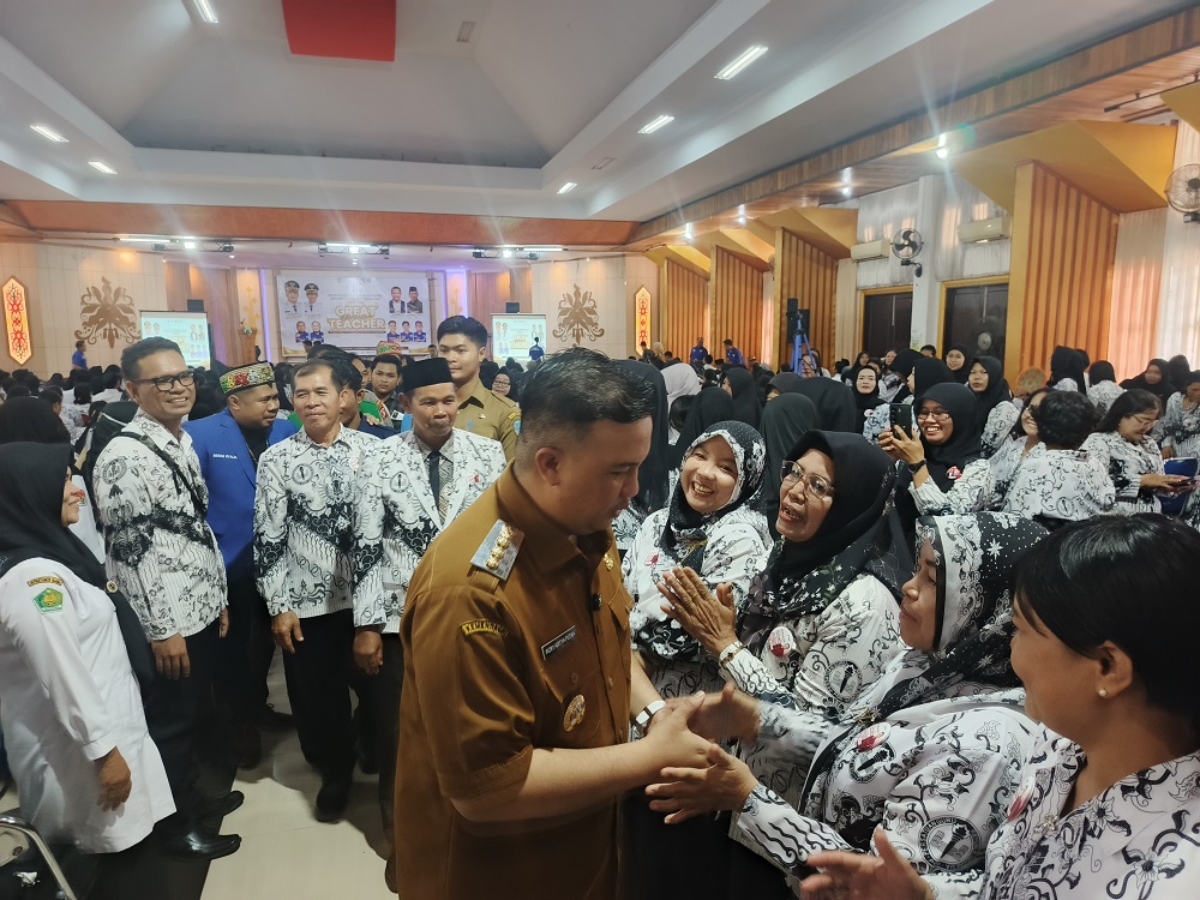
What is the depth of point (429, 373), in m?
2.494
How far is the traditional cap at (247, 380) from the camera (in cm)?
298.0
